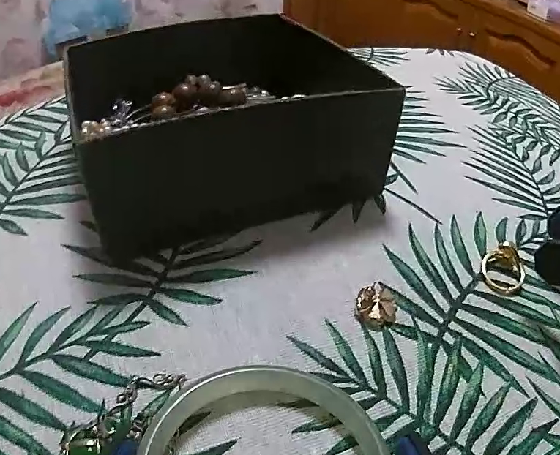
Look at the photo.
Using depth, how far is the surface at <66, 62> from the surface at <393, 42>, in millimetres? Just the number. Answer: 1657
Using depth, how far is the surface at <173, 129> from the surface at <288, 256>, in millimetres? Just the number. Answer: 68
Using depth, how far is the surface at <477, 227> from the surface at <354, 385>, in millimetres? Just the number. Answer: 112
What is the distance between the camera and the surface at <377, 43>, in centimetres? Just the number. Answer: 169.6
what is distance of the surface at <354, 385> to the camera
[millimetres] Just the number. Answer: 136
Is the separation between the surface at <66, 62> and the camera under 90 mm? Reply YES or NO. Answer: NO.
